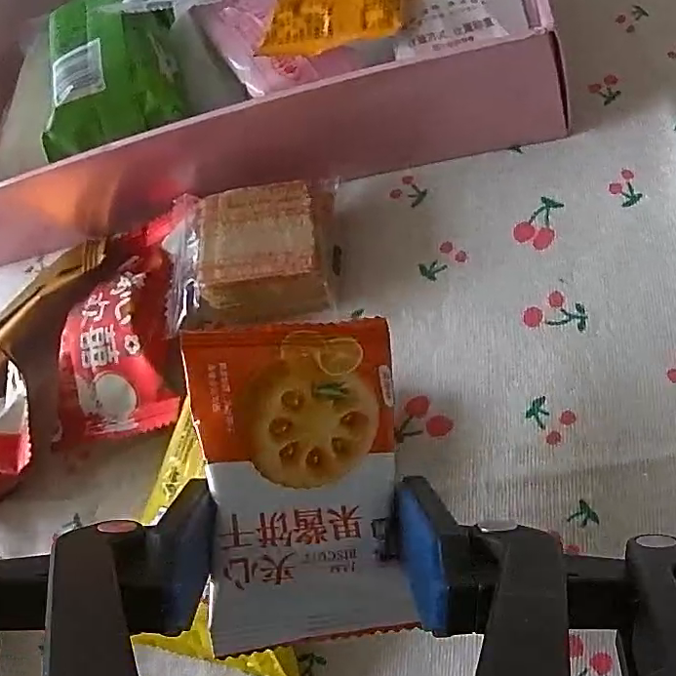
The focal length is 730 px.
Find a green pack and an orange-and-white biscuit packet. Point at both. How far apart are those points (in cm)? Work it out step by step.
Green pack: at (108, 62), depth ≈ 24.5 cm
Orange-and-white biscuit packet: at (293, 406), depth ≈ 13.3 cm
Difference in the image plane ≈ 12.9 cm
Depth difference = 24.5 − 13.3 = 11.2 cm
Straight-line distance = √(difference in the image plane² + depth difference²) = √(12.9² + 11.2²) = 17.1 cm
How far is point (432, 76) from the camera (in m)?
0.194
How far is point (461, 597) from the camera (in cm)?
9.0
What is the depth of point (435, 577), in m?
0.096
